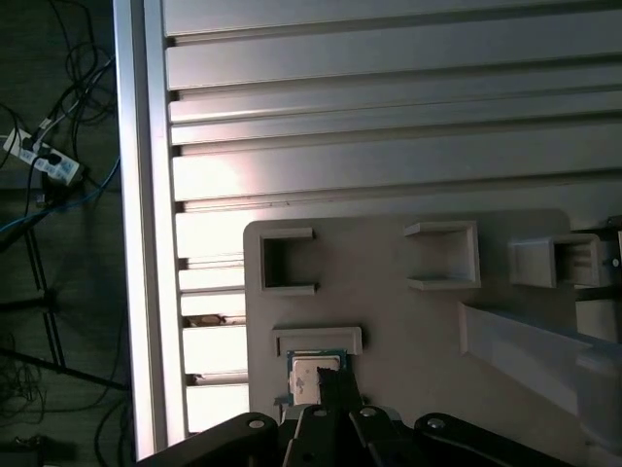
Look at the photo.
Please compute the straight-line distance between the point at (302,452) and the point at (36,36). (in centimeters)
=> 148.5 cm
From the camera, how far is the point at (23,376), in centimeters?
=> 111.2 cm
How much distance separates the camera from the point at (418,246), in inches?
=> 10.0 in
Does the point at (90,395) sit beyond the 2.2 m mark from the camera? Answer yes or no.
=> no
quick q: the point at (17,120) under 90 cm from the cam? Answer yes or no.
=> no
